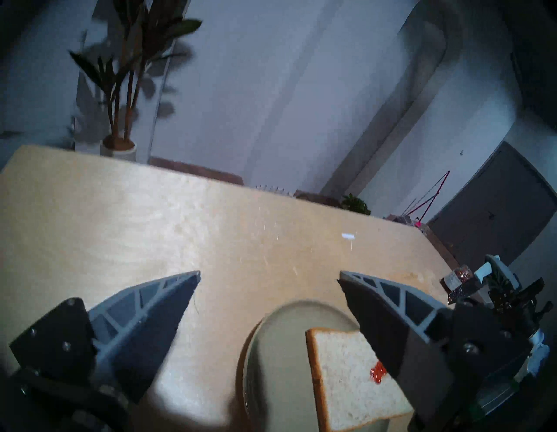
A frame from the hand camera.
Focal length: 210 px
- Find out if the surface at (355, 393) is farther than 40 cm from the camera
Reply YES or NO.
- NO
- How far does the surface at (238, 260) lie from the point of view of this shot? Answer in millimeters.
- about 303 mm
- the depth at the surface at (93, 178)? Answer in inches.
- about 10.9 in
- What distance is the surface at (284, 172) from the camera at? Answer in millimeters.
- about 1854 mm
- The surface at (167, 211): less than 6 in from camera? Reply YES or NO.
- NO
